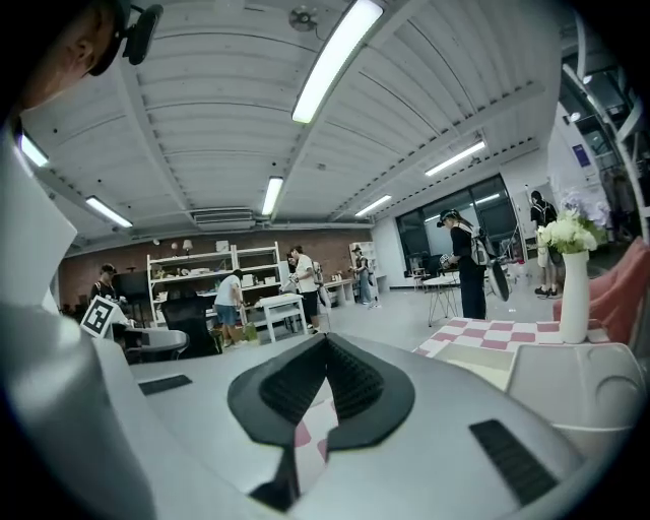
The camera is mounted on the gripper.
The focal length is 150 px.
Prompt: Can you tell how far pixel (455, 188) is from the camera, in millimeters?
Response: ~3326 mm

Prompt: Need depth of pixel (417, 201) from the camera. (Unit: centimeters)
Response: ~441.9 cm

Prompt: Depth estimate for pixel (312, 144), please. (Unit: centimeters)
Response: ~200.6 cm

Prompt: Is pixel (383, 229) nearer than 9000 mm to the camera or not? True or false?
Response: true

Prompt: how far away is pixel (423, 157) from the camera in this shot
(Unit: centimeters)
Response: ~222.3 cm

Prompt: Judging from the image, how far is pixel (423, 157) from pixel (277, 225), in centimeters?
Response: ~380.7 cm

